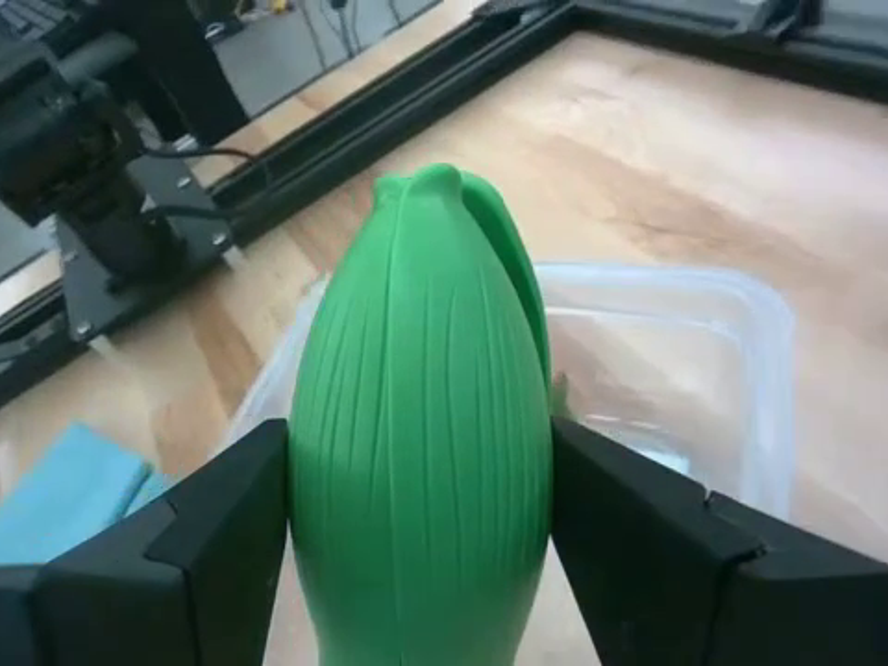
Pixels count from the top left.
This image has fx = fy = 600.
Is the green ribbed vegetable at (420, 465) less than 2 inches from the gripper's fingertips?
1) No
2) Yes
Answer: 2)
